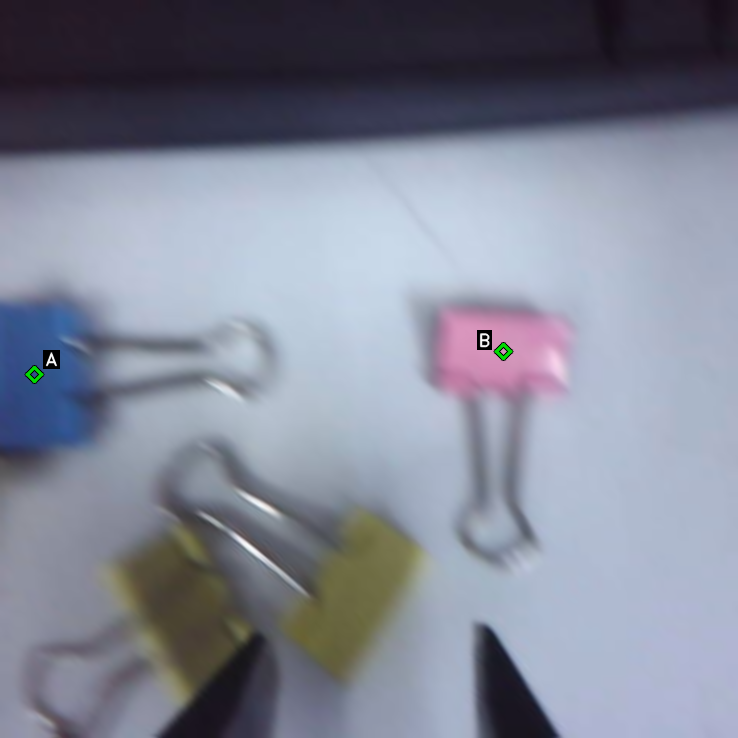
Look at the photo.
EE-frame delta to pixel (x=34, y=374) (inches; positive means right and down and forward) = -2.4, -0.8, 1.6
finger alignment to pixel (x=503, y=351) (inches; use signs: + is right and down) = 0.8, -0.7
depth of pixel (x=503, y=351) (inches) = 5.3
